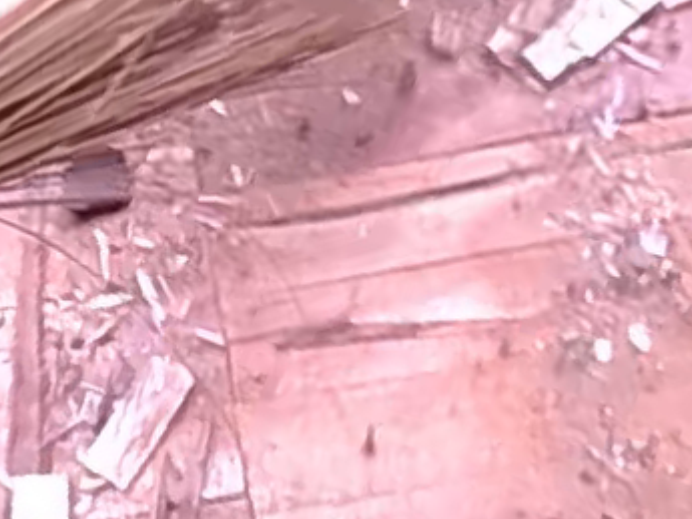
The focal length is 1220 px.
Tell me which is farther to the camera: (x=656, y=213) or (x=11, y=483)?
(x=656, y=213)

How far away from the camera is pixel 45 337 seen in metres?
0.957

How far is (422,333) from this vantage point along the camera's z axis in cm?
98.1

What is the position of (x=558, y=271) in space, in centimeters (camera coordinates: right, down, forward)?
(17.4, 1.0, 100.3)

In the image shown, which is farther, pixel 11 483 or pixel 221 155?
pixel 221 155

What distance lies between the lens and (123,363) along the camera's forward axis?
3.116ft

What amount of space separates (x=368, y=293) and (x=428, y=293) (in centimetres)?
4.9

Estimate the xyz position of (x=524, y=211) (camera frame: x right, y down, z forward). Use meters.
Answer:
(0.148, -0.040, 1.019)

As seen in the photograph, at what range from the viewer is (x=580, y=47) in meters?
1.063

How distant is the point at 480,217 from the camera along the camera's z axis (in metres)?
1.015

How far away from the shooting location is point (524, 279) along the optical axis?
1.001 m

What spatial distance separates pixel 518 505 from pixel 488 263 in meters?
0.197

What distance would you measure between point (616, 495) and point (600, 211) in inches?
9.25

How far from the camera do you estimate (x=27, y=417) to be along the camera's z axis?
94.0cm

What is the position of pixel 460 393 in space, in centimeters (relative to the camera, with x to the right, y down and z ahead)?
(9.0, 10.6, 96.8)

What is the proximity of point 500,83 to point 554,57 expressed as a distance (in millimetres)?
53

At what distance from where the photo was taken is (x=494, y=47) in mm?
1058

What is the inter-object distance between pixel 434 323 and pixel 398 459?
0.375 ft

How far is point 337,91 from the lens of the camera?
103.6 centimetres

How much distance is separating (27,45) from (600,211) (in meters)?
0.545
